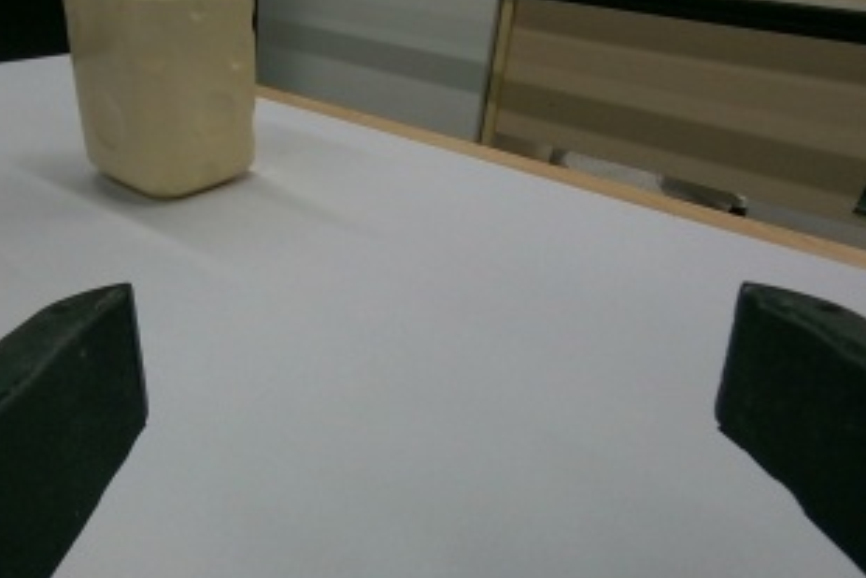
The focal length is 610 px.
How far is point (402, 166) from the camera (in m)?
0.43
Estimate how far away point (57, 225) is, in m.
0.31
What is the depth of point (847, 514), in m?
0.07
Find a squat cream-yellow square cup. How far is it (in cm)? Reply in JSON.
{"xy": [161, 35], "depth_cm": 30.0}
